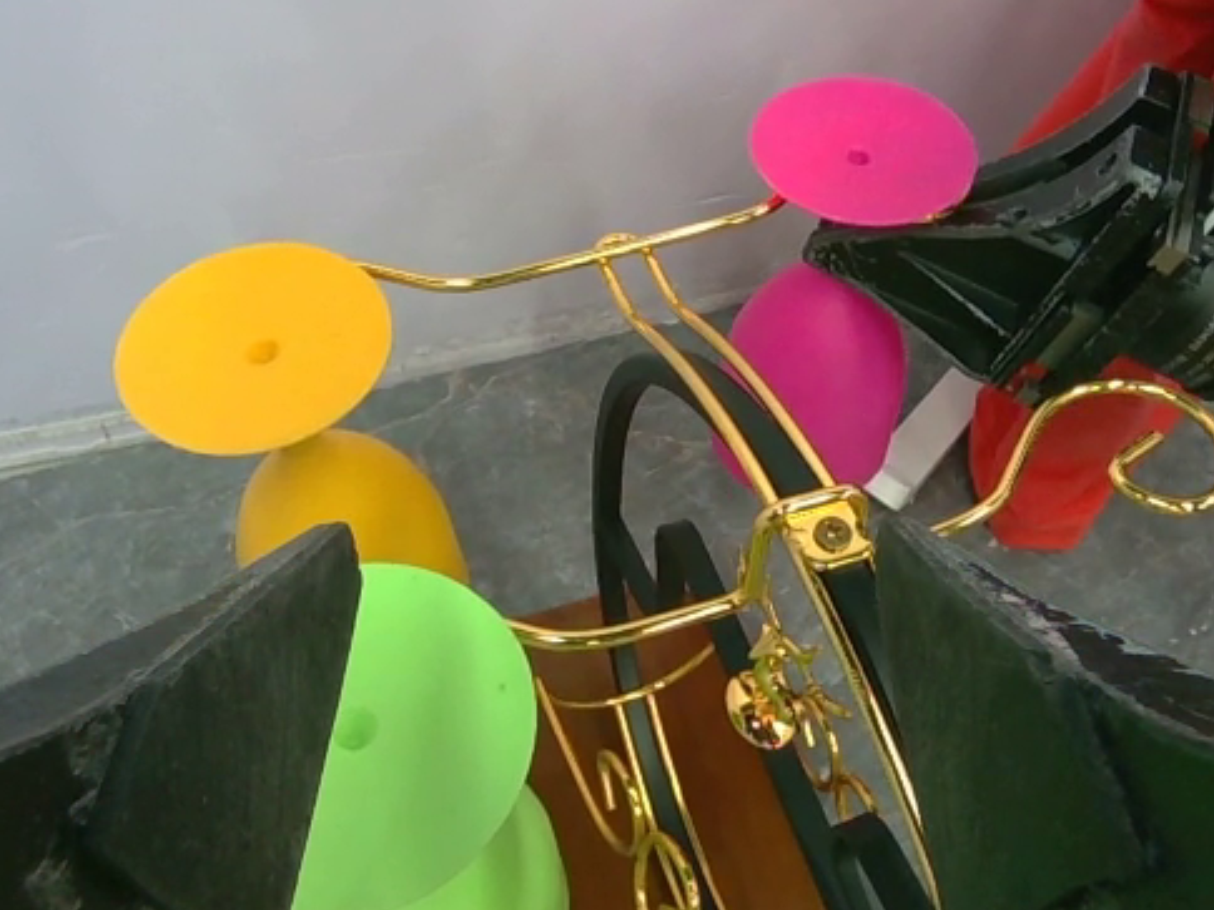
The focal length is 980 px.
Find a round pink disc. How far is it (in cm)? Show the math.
Pixel: (854, 149)
Edge pixels: (751, 152), (976, 152)
Size in pixels = 976 - 751 = 225 px
Actual size ≈ 7.4 cm
Depth = focal length · actual size / size in pixels = 980 · 7.4 / 225 = 32.2 cm
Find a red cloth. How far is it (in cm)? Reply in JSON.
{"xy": [1177, 26], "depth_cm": 32.4}
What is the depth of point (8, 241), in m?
0.45
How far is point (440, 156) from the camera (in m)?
0.48
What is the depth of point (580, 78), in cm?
47.6
